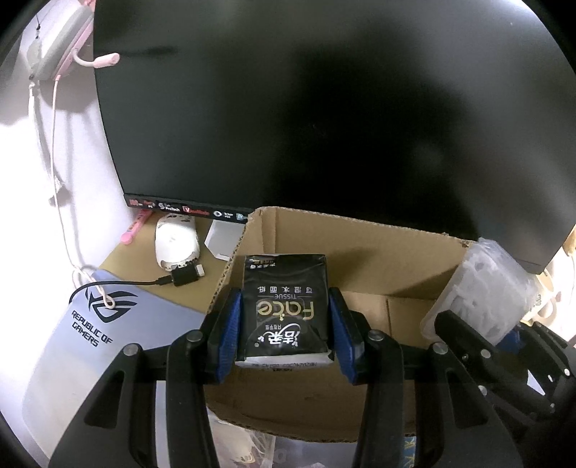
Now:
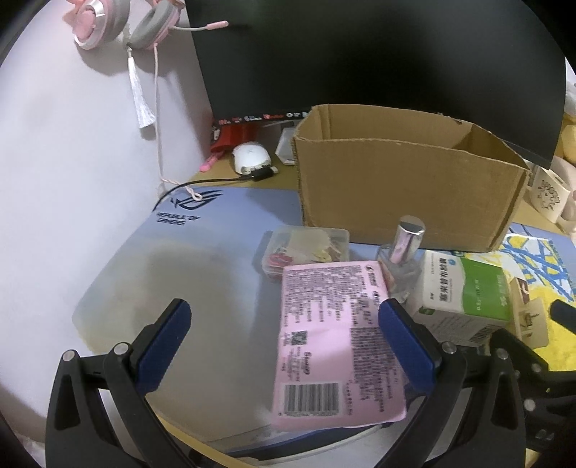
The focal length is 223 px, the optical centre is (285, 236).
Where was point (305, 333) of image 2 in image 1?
out of view
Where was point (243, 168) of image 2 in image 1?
[163, 263]
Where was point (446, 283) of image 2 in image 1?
out of view
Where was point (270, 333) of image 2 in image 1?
out of view
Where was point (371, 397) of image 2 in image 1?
out of view
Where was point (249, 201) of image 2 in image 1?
[165, 330]
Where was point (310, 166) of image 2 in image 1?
[222, 413]
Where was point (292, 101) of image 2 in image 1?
[222, 195]
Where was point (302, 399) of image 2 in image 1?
out of view
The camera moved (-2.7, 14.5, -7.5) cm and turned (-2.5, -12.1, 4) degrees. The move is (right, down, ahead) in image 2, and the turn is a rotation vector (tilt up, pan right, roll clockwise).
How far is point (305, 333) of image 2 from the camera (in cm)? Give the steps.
In image 1: out of view, so can't triangulate
Depth ~ 11.3 cm
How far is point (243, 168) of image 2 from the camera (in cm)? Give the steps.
In image 1: (163, 263)
Lens distortion: too large to triangulate
Depth ~ 35.8 cm
